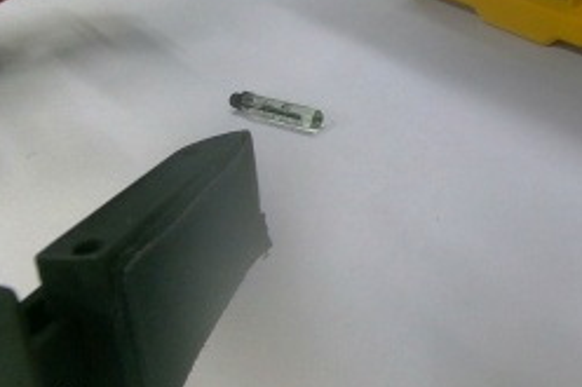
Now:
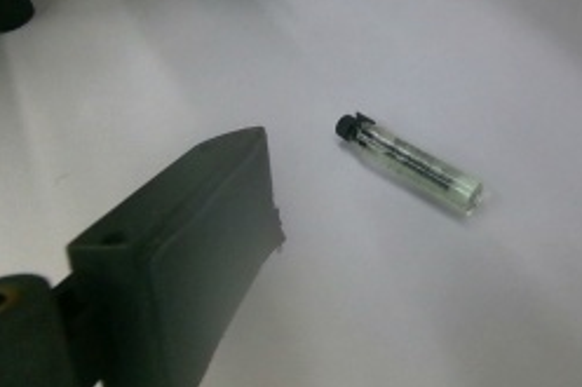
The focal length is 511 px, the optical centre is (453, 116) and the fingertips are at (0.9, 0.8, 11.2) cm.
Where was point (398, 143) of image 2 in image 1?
[268, 101]
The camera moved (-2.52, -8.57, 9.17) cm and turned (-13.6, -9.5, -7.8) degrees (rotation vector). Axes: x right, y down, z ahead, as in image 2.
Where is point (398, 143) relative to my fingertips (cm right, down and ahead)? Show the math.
Same point in image 1: (268, 101)
Lens distortion: small
With the camera's turn undone = (268, 101) rotated by (13.6, 9.5, 7.8) degrees = (366, -40)
Parallax in y = -40 - 143 = -183 px
Pixels from centre = -40 - 116 = -156 px
Depth = (focal length × move down - pixels from centre × move ahead) / parallax = (511 × (-8.57) - (-156) × 9.17) / (-183) = (-4379.27 - (-1430.52)) / (-183) = -2948.75 / (-183) = 16.1 cm
Right of the camera = (x - centre x) × depth / focal length = (398 - 453) × 16.1 / 511 = -1.7 cm
Down from the camera = (y - centre y) × depth / focal length = (143 - 116) × 16.1 / 511 = 0.9 cm
Offset = (right, down, depth) - fingertips = (-1.7, 0.9, 16.1) - (0.9, 0.8, 11.2) = (-2.6, 0.1, 4.9) cm
Would the fingertips close on that exact spot? no
